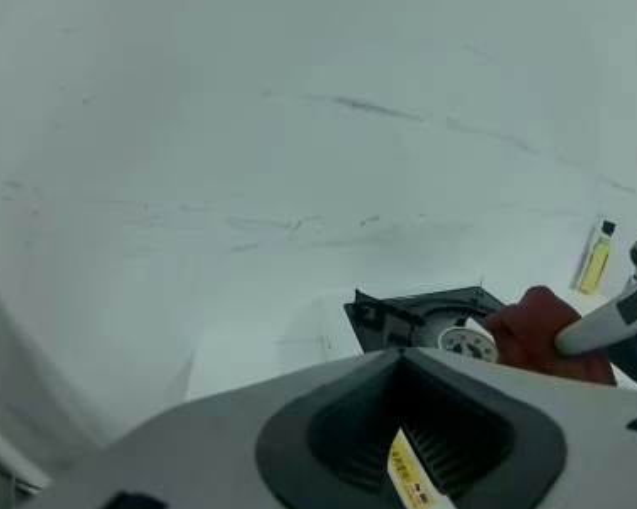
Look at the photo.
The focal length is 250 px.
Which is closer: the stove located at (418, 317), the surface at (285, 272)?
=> the stove located at (418, 317)
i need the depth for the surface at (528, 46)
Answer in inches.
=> 9 in
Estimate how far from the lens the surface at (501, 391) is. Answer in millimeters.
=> 57 mm
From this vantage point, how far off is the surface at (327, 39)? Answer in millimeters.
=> 216 mm
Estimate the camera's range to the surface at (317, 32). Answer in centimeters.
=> 21 cm
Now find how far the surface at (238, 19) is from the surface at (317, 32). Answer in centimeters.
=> 8 cm
